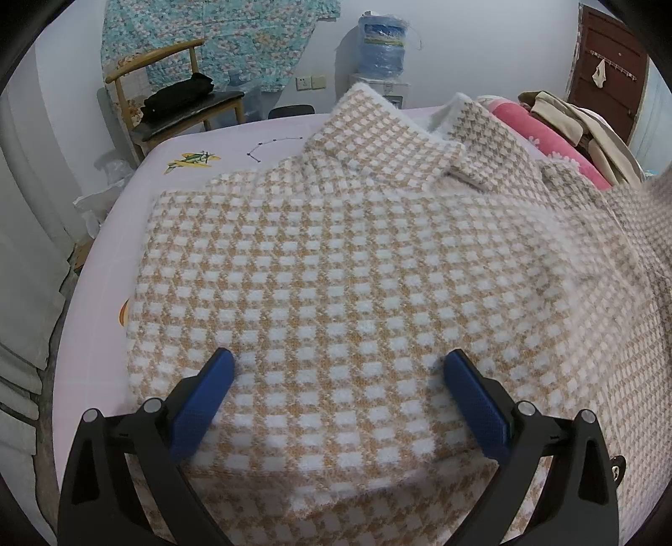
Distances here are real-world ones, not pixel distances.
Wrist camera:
A straight line from the spot at pixel 199,375 to the spot at pixel 203,378 would be 0.3cm long.
In camera coordinates, the spot at pixel 199,375 has a depth of 8.0cm.
In this photo, of the spot at pixel 502,208 and the spot at pixel 198,168, the one closer to the camera is the spot at pixel 502,208.
Measured point to point, the spot at pixel 198,168 and the spot at pixel 410,253 are 22.3cm apart.
The spot at pixel 136,368 appears at a camera distance of 9.0cm.
The depth of the spot at pixel 203,378 is 7.8cm.
